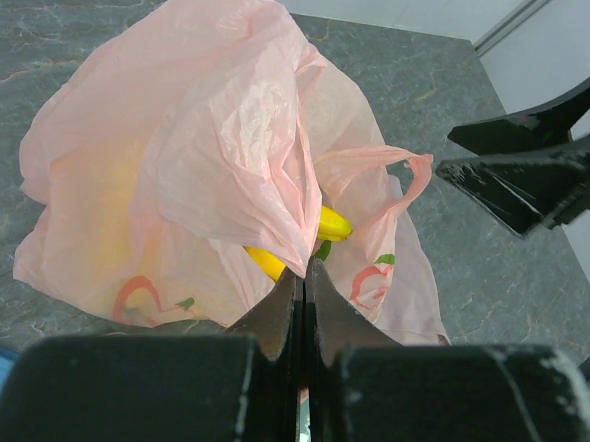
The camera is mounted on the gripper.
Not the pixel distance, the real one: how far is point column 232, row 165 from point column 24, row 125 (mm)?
About 363 mm apart.
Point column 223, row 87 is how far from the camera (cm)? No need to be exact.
Maybe 14 cm.
